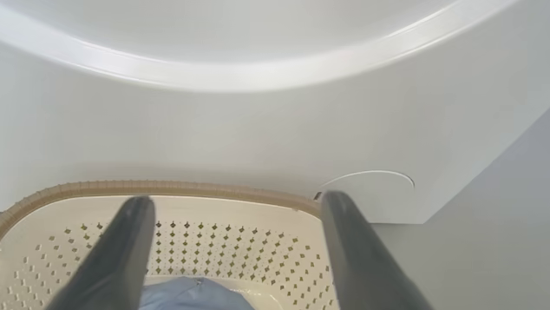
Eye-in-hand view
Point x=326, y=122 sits 0.345m from the camera.
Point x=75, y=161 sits 0.349m from the camera.
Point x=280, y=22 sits 0.278m from the camera.
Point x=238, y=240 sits 0.403m from the camera.
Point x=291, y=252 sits 0.406m from the camera.
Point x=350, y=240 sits 0.087m from the camera.
